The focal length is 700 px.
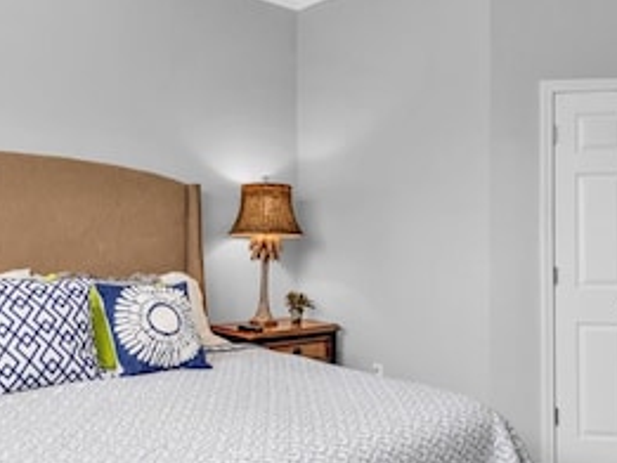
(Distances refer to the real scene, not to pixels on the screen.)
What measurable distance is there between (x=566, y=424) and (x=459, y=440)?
1.85m

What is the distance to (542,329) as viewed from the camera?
3633 mm

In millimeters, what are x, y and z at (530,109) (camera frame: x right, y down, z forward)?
(1112, -616, 3662)

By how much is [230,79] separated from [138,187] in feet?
3.29

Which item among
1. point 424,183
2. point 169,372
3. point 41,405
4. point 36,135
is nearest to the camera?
point 41,405

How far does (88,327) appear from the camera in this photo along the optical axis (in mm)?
2526

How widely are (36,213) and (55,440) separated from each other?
171 cm

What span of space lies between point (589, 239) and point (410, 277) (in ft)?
3.08

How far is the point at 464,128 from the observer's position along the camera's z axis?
377 cm

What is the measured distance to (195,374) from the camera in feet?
8.48

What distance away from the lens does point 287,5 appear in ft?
14.9

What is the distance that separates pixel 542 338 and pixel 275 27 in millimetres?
2471

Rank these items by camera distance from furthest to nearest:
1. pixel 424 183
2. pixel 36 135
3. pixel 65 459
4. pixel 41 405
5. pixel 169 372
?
pixel 424 183 → pixel 36 135 → pixel 169 372 → pixel 41 405 → pixel 65 459

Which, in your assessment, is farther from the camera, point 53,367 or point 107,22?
point 107,22

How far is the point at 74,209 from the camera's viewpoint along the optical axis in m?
3.33

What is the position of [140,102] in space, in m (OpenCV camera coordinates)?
(-0.92, -0.69, 3.72)

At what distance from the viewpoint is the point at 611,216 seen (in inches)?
143

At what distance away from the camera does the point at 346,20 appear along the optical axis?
435cm

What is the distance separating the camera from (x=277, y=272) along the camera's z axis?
4.49 metres

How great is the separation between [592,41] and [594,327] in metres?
1.44

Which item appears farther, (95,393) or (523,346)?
(523,346)

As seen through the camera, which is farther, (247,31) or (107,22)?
(247,31)

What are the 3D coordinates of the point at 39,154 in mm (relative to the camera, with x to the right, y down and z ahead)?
(-1300, -368, 3261)
